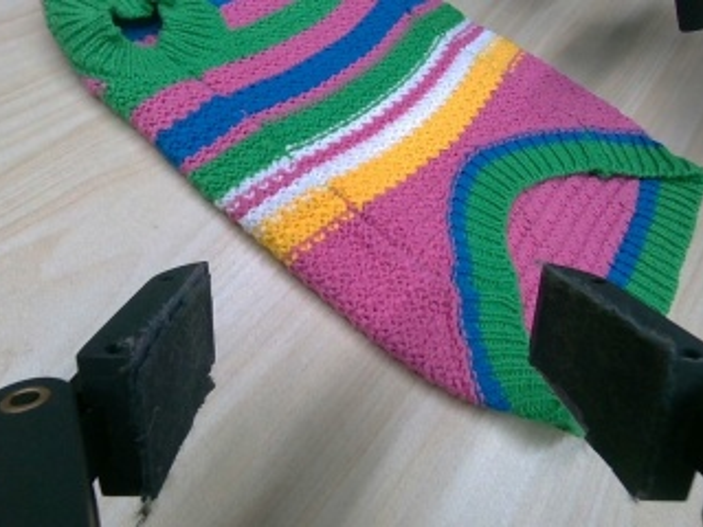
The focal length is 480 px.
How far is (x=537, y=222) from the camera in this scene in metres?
0.181

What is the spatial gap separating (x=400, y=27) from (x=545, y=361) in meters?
0.177

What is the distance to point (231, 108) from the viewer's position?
17.2cm

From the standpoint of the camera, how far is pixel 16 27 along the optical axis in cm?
18.1

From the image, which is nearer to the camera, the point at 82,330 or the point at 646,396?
the point at 646,396

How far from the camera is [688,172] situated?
20.3 cm

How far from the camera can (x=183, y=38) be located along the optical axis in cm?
18.4

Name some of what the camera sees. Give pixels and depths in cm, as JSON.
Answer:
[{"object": "sweater", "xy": [394, 178], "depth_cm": 17.3}]

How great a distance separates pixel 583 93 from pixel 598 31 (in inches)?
2.88

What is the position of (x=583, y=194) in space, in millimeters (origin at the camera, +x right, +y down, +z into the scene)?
(93, -28, 194)

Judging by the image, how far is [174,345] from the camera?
78 millimetres

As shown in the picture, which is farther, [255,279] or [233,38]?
[233,38]

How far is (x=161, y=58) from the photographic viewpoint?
17.8cm

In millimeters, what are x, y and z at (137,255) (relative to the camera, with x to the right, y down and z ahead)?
(-66, -2, 145)

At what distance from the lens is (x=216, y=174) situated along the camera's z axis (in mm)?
159

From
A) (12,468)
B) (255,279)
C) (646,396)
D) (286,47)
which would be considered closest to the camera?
(12,468)

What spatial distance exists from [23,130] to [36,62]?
0.035 meters

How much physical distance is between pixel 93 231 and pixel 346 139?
9.3 cm
